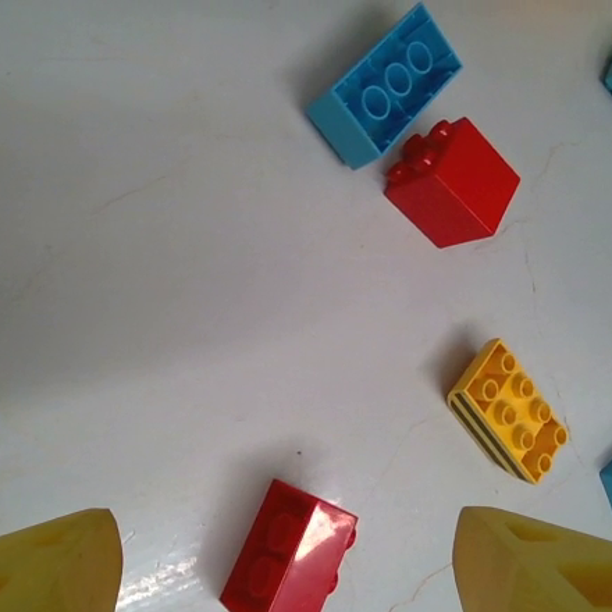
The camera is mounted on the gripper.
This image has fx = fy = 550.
In a left-right mirrored copy of this photo, which side shows the square red brick at [452, 181], left or right?
A. left
B. right
Answer:
A
If something struck the yellow brick at [508, 411] on its right as seen in the photo, would the yellow brick at [508, 411] move toward the edge or the middle of the frame?
A. the edge
B. the middle
Answer:
B
Would denying that the yellow brick at [508, 411] is to the left of the long blue brick at [384, 84] be a mistake?
A. yes
B. no
Answer:
B
Is the square red brick at [452, 181]'s pixel x-coordinate greater than half the image width?
A. no
B. yes
Answer:
B
If motion from the loose red brick at [288, 564]'s position to the long blue brick at [384, 84]'s position continued one more equal step, would it end up to the right or left of the long blue brick at [384, 84]?
A. right
B. left
Answer:
A
